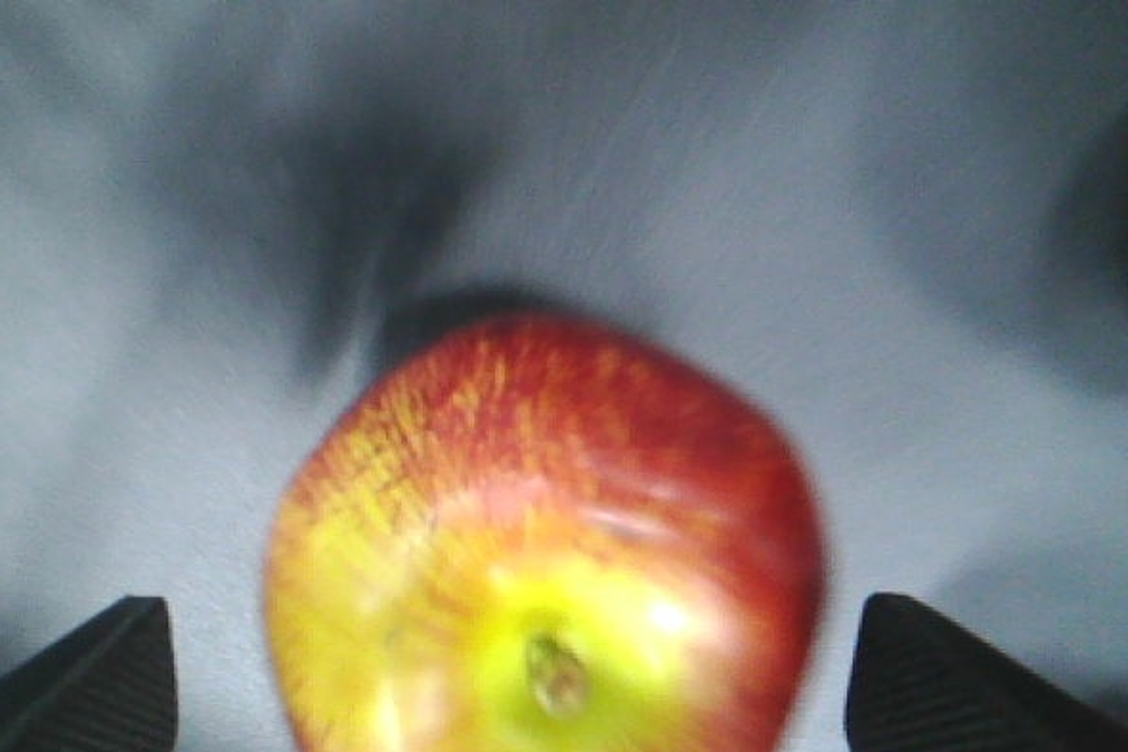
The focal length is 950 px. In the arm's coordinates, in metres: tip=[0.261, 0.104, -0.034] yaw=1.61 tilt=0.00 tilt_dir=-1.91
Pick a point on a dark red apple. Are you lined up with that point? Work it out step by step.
Dark red apple: pixel (545, 707)
Where the gripper would land: (517, 663)
Gap right in the image ≈ 0.003 m
Gap up in the image ≈ 0.003 m
Image right, in the arm's axes = (cos(yaw), sin(yaw)) = (cos(1.61), sin(1.61)) = (-0.039, 0.999)
Image up, in the arm's axes = (-sin(yaw), cos(yaw)) = (-0.999, -0.039)
Move = gap right × image right + gap up × image up = 0.003 × (-0.039, 0.999) + 0.003 × (-0.999, -0.039) = (-0.003, 0.003) m
Target = tip + move = (0.261, 0.104) + (-0.003, 0.003) = (0.258, 0.107) m
Distance to move = √((-0.003)² + 0.003²) = 0.004 m
Lined up (within 0.02 m)? 0.004 < 0.02, so yes
